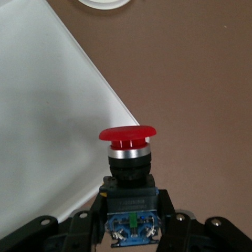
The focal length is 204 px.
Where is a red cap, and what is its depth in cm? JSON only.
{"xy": [126, 134], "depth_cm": 12.8}
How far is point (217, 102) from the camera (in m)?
0.444
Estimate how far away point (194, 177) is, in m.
0.433
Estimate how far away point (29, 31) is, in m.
0.263
